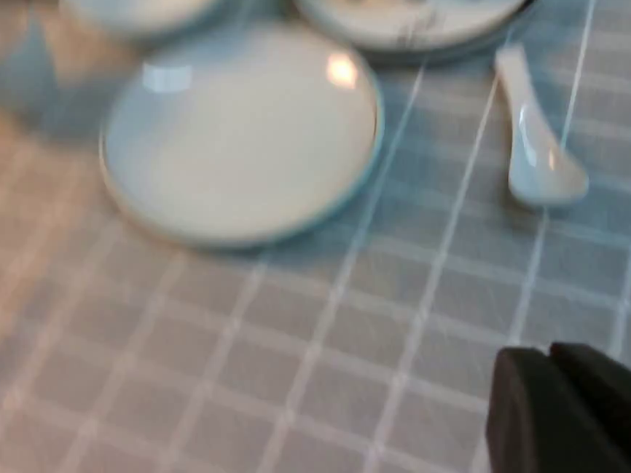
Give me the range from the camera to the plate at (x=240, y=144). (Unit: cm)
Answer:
42.9 cm
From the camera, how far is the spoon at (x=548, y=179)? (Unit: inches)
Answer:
15.2 in
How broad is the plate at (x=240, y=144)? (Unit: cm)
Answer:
18.0 cm
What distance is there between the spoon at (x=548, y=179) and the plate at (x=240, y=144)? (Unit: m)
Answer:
0.190 m
